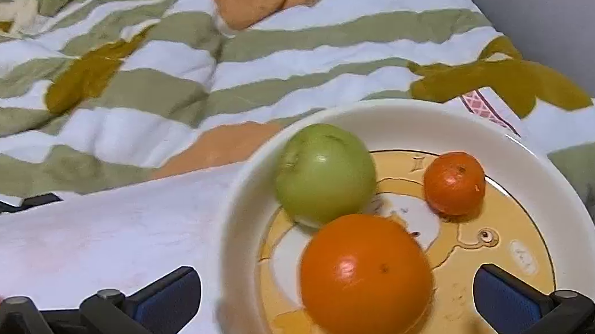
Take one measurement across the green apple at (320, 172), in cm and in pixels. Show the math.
True size ≈ 5.0 cm
Opposite edges: (275, 188), (371, 156)
Size in the image = √((371 - 275)² + (188 - 156)²) = 101 px
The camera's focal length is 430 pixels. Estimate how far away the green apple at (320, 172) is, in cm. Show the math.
Distance = focal length × true size / size in the image = 430 × 5.0 / 101 = 21.3 cm
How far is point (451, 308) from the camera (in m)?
0.206
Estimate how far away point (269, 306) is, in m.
0.202
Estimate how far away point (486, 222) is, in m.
0.238
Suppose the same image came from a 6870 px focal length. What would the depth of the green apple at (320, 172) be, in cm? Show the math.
Distance = focal length × true size / size in the image = 6870 × 5.0 / 101 = 340.1 cm
